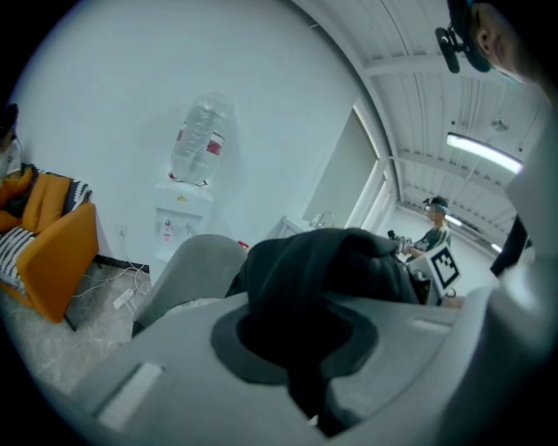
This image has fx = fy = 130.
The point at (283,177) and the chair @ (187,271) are 1087 millimeters apart.
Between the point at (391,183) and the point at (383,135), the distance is 2061 millimeters.
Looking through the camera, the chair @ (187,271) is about 423 millimeters away.
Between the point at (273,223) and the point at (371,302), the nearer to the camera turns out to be the point at (371,302).
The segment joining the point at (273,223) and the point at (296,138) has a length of 883 millimeters.
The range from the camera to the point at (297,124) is 1070 millimeters.
